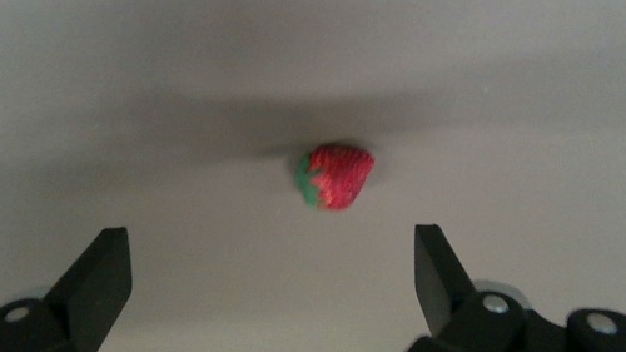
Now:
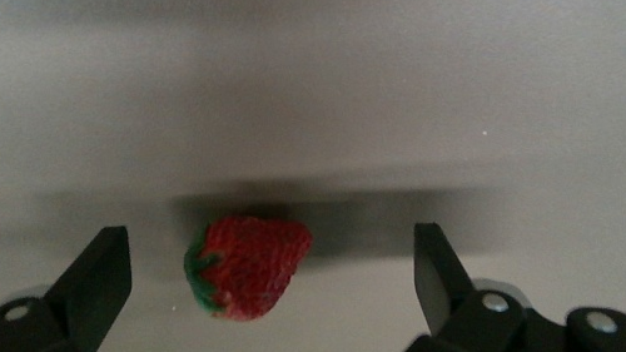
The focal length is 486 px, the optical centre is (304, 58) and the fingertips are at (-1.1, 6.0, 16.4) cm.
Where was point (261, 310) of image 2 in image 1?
[349, 207]
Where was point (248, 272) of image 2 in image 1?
[337, 182]
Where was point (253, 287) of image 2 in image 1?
[340, 190]
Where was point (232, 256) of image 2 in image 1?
[328, 174]
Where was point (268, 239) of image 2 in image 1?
[348, 162]
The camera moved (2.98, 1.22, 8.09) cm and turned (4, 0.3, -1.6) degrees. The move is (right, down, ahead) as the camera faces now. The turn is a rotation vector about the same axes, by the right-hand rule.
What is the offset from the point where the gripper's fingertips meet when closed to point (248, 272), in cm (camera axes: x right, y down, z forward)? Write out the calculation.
In image 1: (337, 182)
Lens distortion: small
Corrected for the turn = (337, 182) rotated by (-4, -0.3, 1.6) degrees = (331, 220)
Parallax in x = 331 - 248 = 83 px
Pixels from centre = 331 - 304 = 27 px
Depth = (focal length × move right - pixels from centre × move ahead) / parallax = (486 × 2.98 - 27 × 8.09) / 83 = (1448.28 - 218.43) / 83 = 1229.85 / 83 = 14.8 cm
Right of the camera = (x - centre x) × depth / focal length = (248 - 304) × 14.8 / 486 = -1.7 cm
Down from the camera = (y - centre y) × depth / focal length = (272 - 58) × 14.8 / 486 = 6.5 cm
Offset = (right, down, depth) - fingertips = (-1.7, 6.5, 14.8) - (-1.1, 6.0, 16.4) = (-0.6, 0.5, -1.6) cm
Between the fingers? yes
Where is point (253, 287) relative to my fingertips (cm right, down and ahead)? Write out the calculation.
In image 1: (340, 190)
Lens distortion: small
Corrected for the turn = (340, 190) rotated by (-4, -0.3, 1.6) degrees = (334, 228)
Parallax in x = 334 - 253 = 81 px
Pixels from centre = 334 - 304 = 30 px
Depth = (focal length × move right - pixels from centre × move ahead) / parallax = (486 × 2.98 - 30 × 8.09) / 81 = (1448.28 - 242.7) / 81 = 1205.58 / 81 = 14.9 cm
Right of the camera = (x - centre x) × depth / focal length = (253 - 304) × 14.9 / 486 = -1.6 cm
Down from the camera = (y - centre y) × depth / focal length = (287 - 58) × 14.9 / 486 = 7.0 cm
Offset = (right, down, depth) - fingertips = (-1.6, 7.0, 14.9) - (-1.1, 6.0, 16.4) = (-0.5, 1.0, -1.5) cm
Between the fingers? yes
